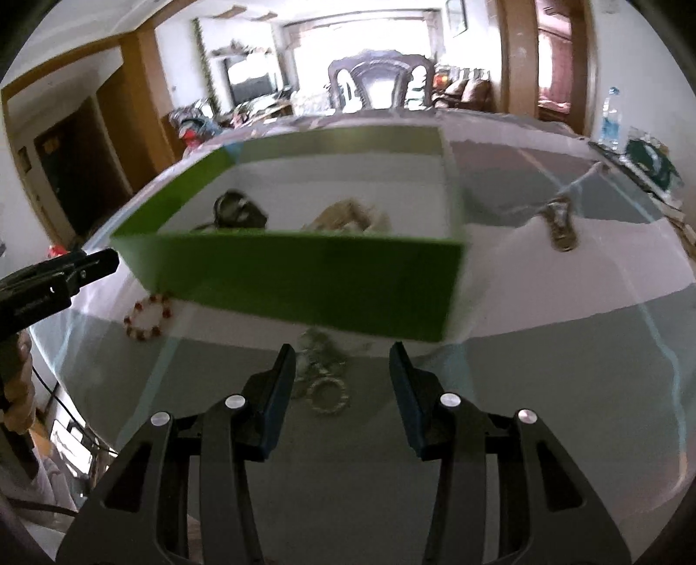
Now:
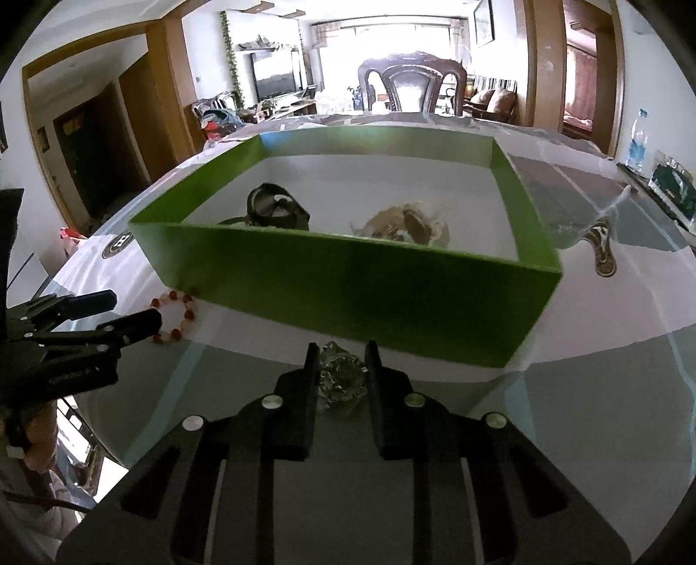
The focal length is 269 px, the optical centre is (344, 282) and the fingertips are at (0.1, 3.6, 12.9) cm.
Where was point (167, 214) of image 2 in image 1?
[145, 226]
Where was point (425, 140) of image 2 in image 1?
[378, 136]
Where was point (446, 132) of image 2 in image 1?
[397, 127]
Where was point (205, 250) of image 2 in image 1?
[178, 256]
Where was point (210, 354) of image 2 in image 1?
[185, 346]
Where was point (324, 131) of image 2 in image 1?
[285, 137]
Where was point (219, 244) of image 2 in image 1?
[190, 250]
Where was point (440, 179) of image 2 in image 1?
[391, 171]
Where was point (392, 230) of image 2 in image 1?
[338, 222]
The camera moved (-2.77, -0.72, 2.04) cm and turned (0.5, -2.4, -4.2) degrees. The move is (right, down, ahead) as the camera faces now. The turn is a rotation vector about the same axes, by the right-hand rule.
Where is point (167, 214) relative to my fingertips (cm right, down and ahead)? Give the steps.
In image 1: (145, 226)
Lens distortion: too large to triangulate
Estimated depth ≈ 19.7 cm
Right of the camera ≈ -15.8 cm
Down from the camera ≈ -6.1 cm
From the fingertips = (right, down, depth) - fingertips = (-15.8, -6.1, 19.7) - (0.1, 3.6, 12.9) = (-15.9, -9.7, 6.8) cm
Between the fingers? no
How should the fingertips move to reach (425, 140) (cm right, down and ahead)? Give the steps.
In image 1: (378, 136)
Lens distortion: too large to triangulate
Estimated depth ≈ 23.4 cm
Right of the camera ≈ 8.1 cm
Down from the camera ≈ -14.4 cm
From the fingertips = (right, down, depth) - fingertips = (8.1, -14.4, 23.4) - (0.1, 3.6, 12.9) = (8.0, -18.0, 10.5) cm
Between the fingers? no
